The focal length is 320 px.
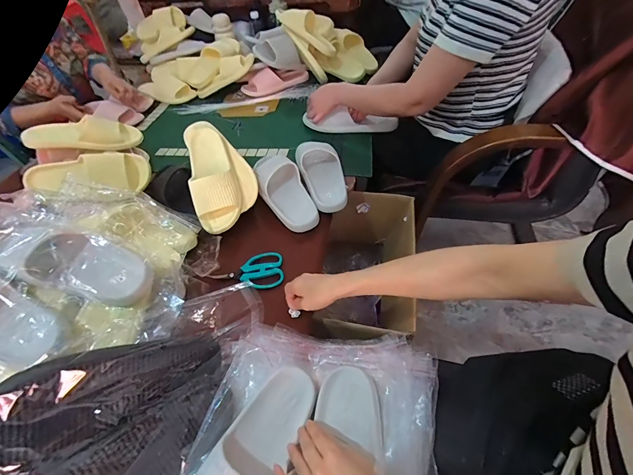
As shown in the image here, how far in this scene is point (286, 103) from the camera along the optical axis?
1.16 metres

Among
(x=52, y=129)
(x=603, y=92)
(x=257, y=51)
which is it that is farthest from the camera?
(x=257, y=51)

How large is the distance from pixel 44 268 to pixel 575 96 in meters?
1.12

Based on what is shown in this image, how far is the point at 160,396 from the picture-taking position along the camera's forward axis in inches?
16.83

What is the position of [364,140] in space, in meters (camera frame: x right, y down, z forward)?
(0.147, -0.296, 0.960)

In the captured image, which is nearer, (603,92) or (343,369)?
(343,369)

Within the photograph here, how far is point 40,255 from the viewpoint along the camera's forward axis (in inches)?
18.55

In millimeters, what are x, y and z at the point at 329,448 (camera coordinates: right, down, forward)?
(16, 244, 366)

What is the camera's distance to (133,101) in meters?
1.14

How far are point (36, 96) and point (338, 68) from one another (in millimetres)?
1129

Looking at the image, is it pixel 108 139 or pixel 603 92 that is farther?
pixel 108 139

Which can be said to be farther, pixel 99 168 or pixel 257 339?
pixel 99 168

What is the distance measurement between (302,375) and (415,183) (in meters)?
0.62

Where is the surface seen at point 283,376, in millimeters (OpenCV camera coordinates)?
(-50, 214, 485)

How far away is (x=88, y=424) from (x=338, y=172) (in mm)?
665

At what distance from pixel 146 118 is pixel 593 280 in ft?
4.34

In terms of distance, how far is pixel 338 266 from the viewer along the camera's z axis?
107.8 cm

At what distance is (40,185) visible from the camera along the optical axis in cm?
72.0

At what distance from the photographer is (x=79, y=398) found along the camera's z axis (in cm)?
37.8

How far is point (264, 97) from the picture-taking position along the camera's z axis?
120.2cm

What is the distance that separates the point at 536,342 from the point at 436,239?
0.52 meters

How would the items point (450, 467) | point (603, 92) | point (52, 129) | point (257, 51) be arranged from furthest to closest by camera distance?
point (257, 51), point (52, 129), point (603, 92), point (450, 467)

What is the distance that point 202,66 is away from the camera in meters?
1.26
